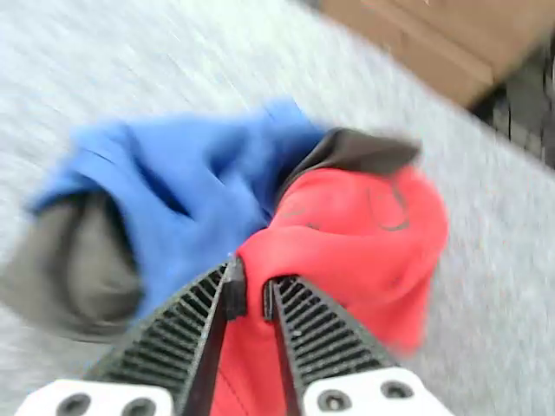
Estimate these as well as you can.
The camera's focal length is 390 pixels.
distance camera to point (129, 381) - 3 inches
point (77, 371) → point (382, 66) length - 14 inches
farther from viewpoint point (490, 215) vs point (77, 371) - Point (490, 215)
